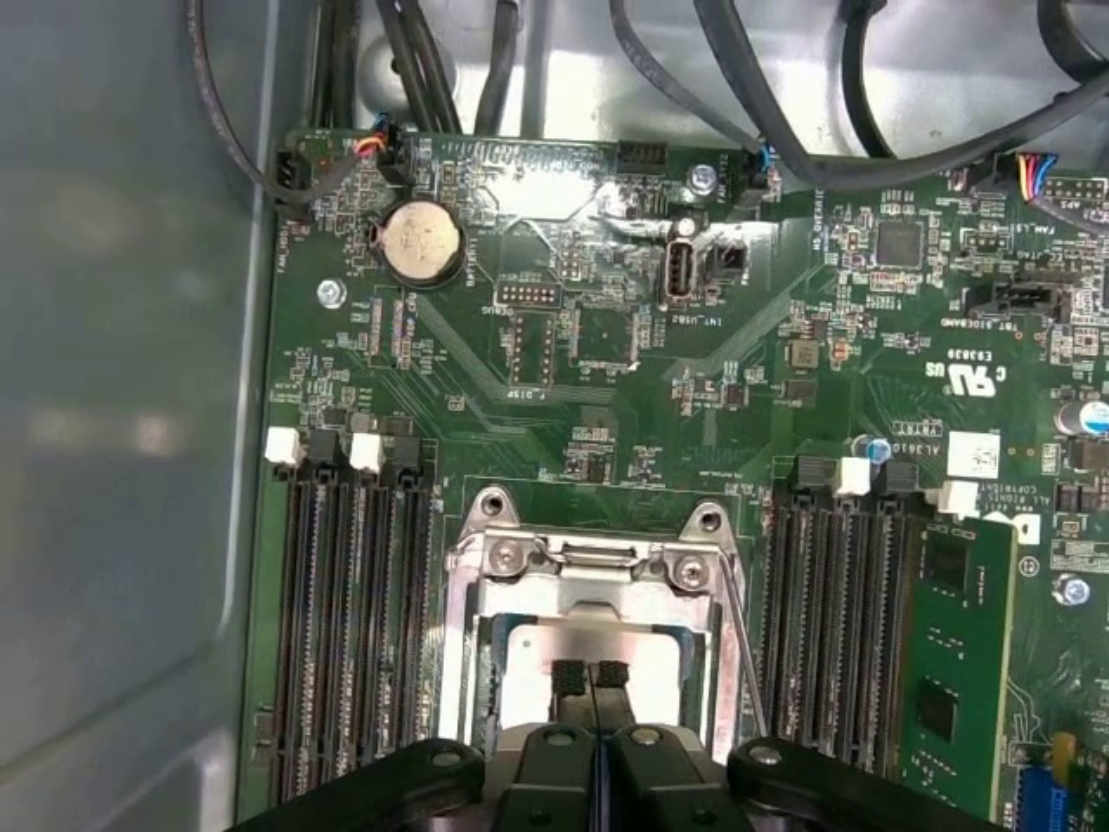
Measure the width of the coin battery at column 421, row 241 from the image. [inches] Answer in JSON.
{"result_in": 0.8}
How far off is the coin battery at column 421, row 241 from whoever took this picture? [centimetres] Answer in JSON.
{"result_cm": 17.4}
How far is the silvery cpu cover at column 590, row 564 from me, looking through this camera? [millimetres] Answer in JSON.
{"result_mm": 171}
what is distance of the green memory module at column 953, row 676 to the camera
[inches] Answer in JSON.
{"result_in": 6.0}
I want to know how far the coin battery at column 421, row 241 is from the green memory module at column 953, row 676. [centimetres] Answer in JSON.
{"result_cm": 16.1}
